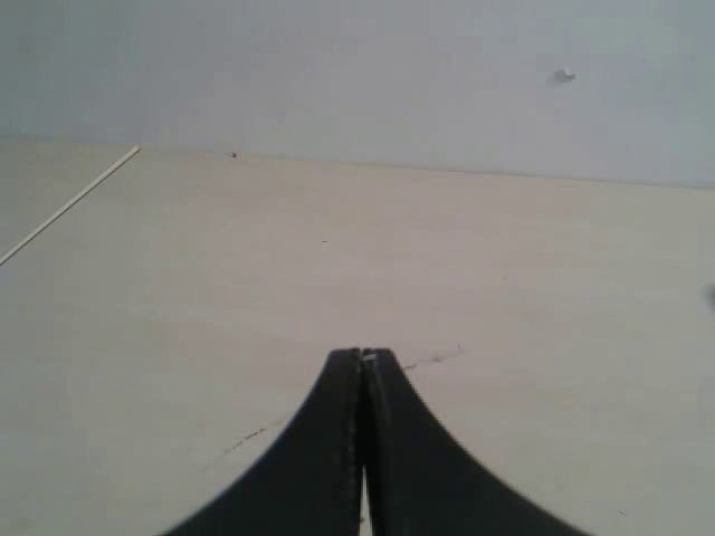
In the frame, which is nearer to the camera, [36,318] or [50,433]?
[50,433]

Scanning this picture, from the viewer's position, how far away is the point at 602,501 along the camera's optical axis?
0.989ft

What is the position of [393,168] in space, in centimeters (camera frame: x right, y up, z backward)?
(4.7, 9.3, -68.2)

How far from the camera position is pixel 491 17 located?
0.588 m

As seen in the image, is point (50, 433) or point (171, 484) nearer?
point (171, 484)

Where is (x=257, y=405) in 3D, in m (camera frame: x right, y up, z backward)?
(-0.063, -0.104, -0.351)

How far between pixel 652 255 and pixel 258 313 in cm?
37.1

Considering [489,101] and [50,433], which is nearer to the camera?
[50,433]

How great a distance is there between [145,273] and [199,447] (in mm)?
197

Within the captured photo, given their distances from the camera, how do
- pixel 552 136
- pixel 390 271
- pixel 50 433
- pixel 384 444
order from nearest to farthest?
pixel 384 444
pixel 50 433
pixel 390 271
pixel 552 136

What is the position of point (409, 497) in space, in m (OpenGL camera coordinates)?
(0.006, -0.030, -0.065)

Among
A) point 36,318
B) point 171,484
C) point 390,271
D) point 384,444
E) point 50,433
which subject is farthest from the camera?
point 390,271

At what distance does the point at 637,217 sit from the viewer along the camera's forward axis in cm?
58.9

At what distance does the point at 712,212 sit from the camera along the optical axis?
603 millimetres

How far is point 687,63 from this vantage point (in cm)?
58.8

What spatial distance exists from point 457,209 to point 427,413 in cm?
51.6

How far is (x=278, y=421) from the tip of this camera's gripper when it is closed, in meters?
0.239

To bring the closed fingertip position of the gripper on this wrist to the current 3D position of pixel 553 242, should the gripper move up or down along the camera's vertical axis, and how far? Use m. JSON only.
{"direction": "up", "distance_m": 0.032}

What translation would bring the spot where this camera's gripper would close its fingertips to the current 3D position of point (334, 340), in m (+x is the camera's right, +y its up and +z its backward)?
(-0.017, -0.040, -0.286)

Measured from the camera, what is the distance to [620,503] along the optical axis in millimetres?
302

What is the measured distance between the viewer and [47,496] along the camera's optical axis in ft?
0.967

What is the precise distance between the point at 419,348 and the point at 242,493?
13.46 inches

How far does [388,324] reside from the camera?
42.3 cm

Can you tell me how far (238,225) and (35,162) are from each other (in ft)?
0.964

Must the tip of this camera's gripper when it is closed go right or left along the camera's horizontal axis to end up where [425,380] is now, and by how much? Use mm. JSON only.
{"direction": "right", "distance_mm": 45}

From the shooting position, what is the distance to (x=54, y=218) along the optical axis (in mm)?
547

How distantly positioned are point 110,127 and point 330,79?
0.289m
